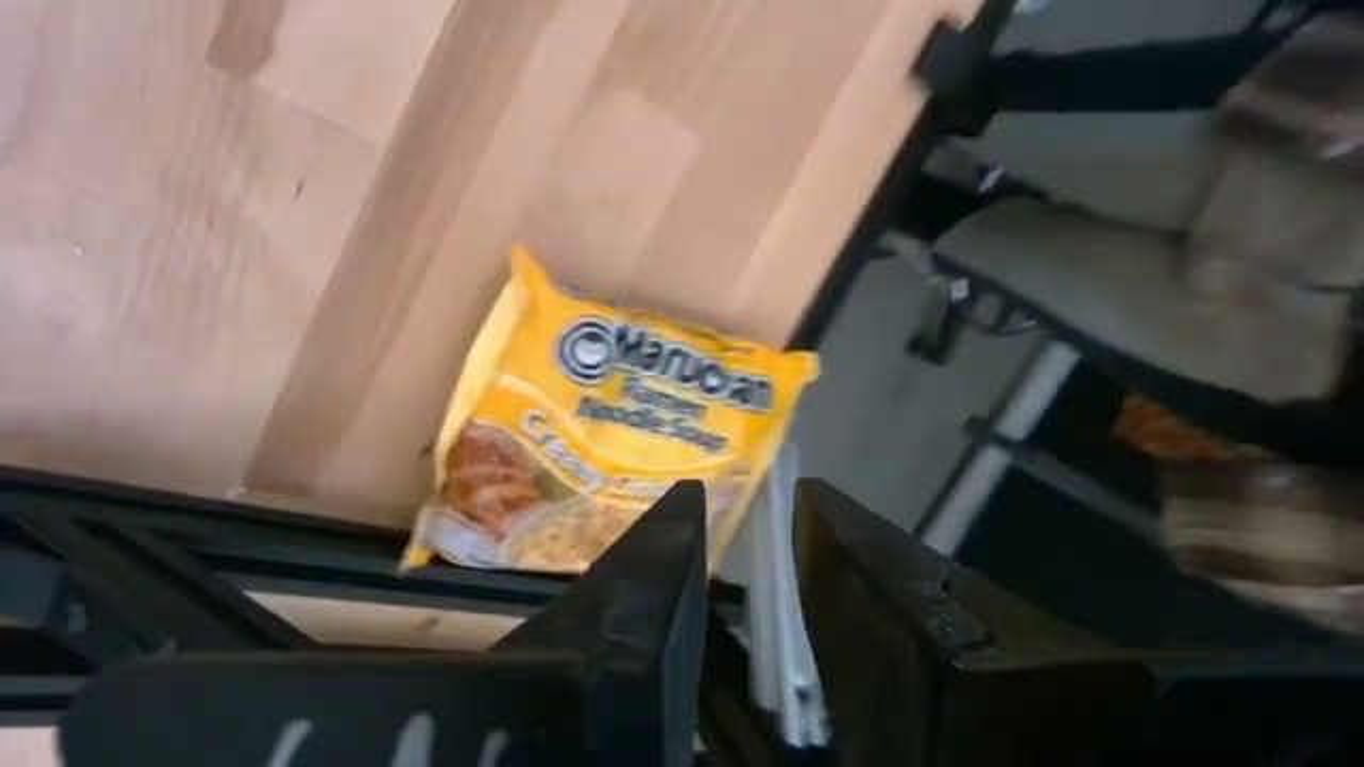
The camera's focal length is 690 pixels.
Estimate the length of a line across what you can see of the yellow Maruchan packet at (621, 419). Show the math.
Real size ≈ 10.8 cm
Endpoints: (567, 572), (659, 315)
Size in pixels = √((659 − 567)² + (572 − 315)²) = 273 px
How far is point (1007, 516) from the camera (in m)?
2.162
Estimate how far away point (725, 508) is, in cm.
29.6
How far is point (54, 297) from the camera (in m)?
0.179
